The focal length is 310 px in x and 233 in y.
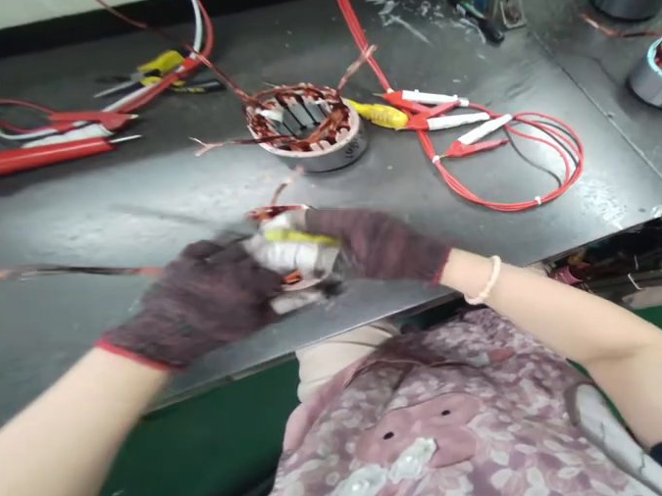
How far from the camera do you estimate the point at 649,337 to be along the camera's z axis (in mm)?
166

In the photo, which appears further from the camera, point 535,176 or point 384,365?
point 384,365

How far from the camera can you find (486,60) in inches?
15.79

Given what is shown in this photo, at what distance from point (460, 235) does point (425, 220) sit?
5.0 centimetres

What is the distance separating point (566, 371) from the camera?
266 mm

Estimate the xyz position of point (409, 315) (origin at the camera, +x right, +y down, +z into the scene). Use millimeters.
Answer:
(223, 275, 931)

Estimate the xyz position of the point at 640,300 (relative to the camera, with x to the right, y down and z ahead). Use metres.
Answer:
(0.604, 0.148, 0.445)

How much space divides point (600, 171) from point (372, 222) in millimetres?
322

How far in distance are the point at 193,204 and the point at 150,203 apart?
5.5cm

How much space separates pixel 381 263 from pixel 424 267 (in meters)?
0.036

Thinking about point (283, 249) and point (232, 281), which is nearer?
point (283, 249)

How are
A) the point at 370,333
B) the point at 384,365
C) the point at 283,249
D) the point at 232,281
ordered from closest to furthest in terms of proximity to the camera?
the point at 283,249
the point at 232,281
the point at 384,365
the point at 370,333

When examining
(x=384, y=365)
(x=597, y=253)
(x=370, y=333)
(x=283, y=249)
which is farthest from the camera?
(x=597, y=253)

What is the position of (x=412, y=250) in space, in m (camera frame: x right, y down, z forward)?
(0.061, 0.002, 0.246)

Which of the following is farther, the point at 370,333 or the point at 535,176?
the point at 370,333

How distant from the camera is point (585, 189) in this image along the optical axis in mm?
301

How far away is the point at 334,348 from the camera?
1.650 feet

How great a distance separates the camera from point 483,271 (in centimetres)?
24.3

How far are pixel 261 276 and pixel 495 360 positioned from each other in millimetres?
297

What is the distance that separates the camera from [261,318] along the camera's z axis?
0.319 metres

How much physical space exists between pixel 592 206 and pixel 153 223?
0.529 m

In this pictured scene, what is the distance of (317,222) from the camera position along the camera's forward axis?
0.259 m

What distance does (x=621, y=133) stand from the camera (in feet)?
0.999
